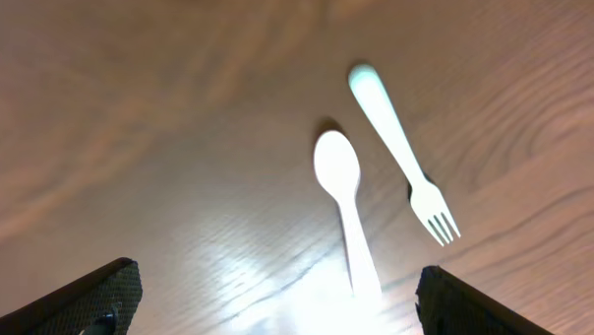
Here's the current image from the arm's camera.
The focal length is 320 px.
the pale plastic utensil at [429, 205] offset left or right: 12.6 cm to the right
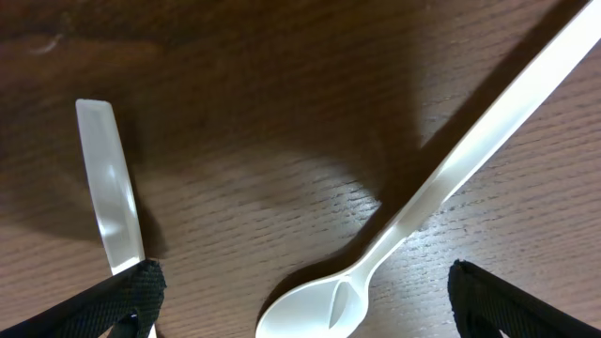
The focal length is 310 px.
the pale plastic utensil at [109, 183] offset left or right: 5.3 cm to the left
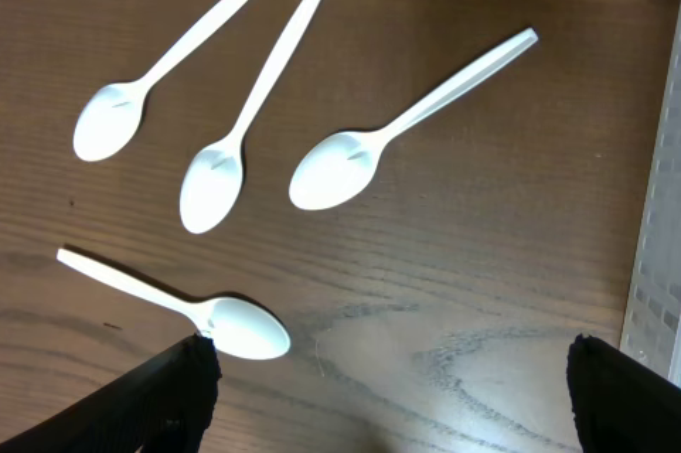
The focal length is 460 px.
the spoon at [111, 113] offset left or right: 17.7 cm to the left
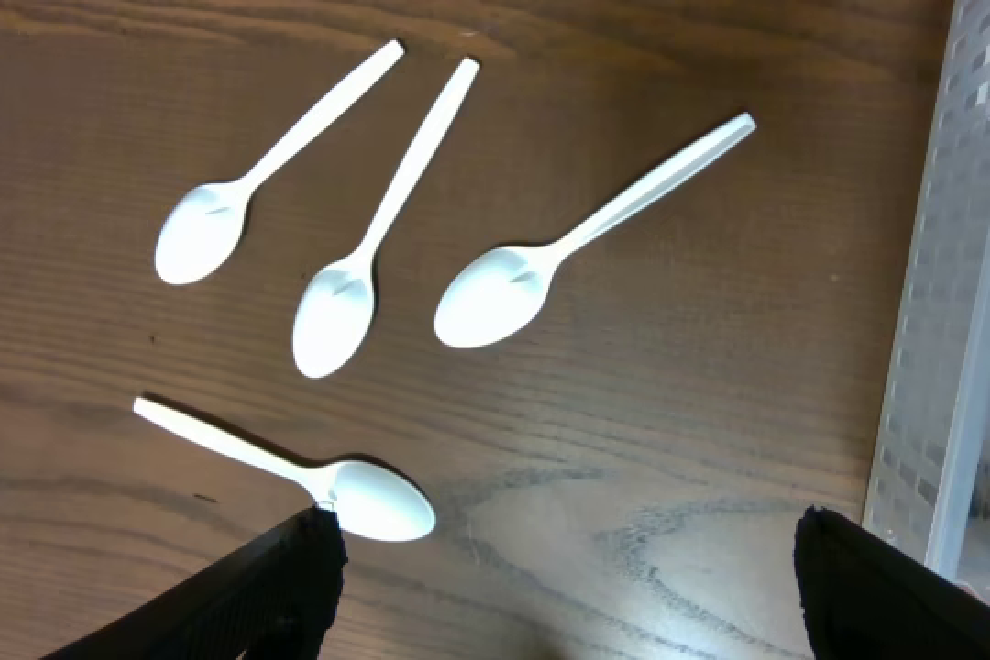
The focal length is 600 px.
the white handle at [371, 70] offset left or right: 8.9 cm to the left
